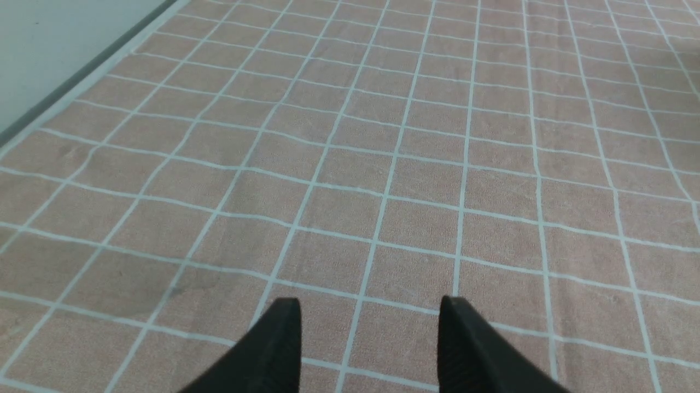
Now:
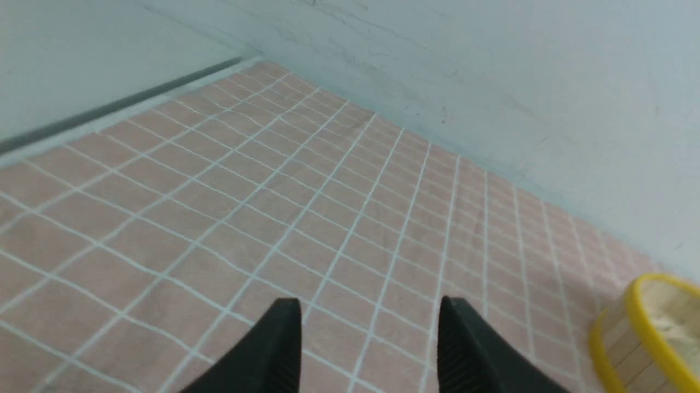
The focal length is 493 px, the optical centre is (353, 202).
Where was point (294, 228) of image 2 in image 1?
[355, 88]
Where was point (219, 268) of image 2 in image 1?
[293, 146]
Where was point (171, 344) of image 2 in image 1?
[271, 226]
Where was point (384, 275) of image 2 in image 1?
[465, 106]
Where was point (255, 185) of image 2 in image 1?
[302, 58]
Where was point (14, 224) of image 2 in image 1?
[89, 160]
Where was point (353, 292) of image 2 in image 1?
[437, 132]
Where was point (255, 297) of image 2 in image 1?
[337, 163]
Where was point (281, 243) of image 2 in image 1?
[346, 107]
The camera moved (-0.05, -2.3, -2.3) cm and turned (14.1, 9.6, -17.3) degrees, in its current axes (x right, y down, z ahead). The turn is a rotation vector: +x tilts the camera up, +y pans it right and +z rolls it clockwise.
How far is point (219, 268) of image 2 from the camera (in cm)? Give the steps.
Same point in image 1: (293, 146)
Lens distortion: small
Corrected for the turn = (293, 146) rotated by (-14.1, -9.6, 17.3) degrees = (209, 238)
Parallax in y = 238 - 268 = -30 px
Pixels from centre = 238 - 202 = 36 px
Depth = (focal length × move down - pixels from centre × move ahead) / parallax = (493 × (-2.3) - 36 × (-2.3)) / (-30) = (-1133.9 - (-82.8)) / (-30) = -1051.1 / (-30) = 35.0 cm
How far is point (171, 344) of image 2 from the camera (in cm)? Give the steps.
Same point in image 1: (271, 226)
Lens distortion: small
Corrected for the turn = (271, 226) rotated by (-14.1, -9.6, 17.3) degrees = (156, 313)
Parallax in y = 313 - 344 = -31 px
Pixels from centre = 313 - 202 = 111 px
Depth = (focal length × move down - pixels from centre × move ahead) / parallax = (493 × (-2.3) - 111 × (-2.3)) / (-31) = (-1133.9 - (-255.3)) / (-31) = -878.6 / (-31) = 28.3 cm
